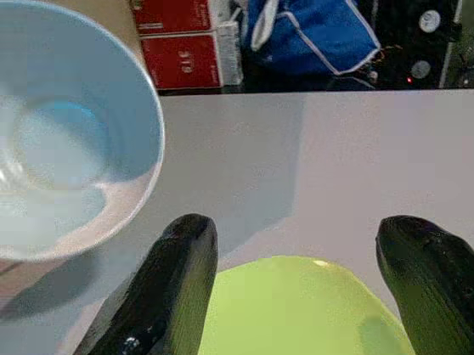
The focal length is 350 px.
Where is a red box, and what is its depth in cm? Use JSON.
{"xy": [155, 16], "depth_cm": 63.5}
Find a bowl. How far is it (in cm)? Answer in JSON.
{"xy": [81, 123], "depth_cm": 25.2}
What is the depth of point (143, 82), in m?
0.227
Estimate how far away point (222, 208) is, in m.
0.345
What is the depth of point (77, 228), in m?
0.229
